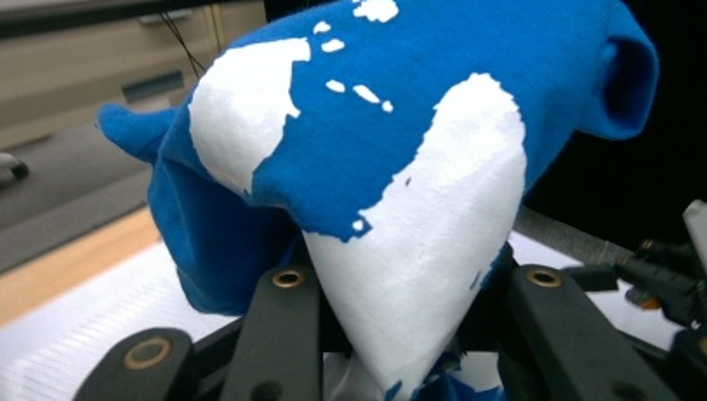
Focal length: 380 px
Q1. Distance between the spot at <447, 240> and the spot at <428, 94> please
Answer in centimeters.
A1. 2.5 centimeters

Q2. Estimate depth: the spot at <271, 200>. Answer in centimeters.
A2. 6.9 centimeters

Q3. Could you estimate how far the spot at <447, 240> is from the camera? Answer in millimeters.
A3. 64 millimeters

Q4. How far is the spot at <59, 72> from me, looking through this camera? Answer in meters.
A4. 1.144 meters

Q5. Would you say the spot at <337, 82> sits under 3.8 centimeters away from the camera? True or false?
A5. false

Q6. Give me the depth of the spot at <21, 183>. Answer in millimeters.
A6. 1450 millimeters

